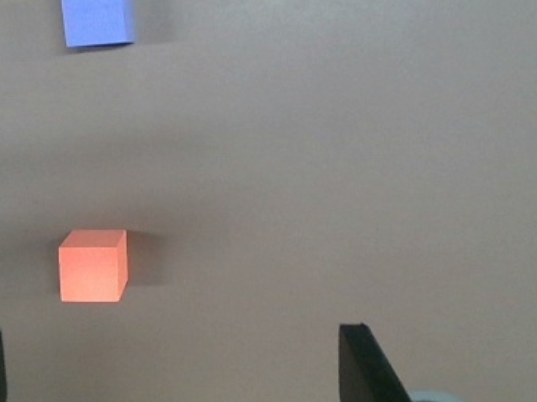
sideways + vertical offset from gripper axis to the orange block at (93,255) left: 10.6cm / down: 12.0cm
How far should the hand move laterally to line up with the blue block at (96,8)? left: 9.5cm
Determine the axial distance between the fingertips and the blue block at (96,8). 40.5cm
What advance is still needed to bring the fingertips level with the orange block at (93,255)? 41.6cm
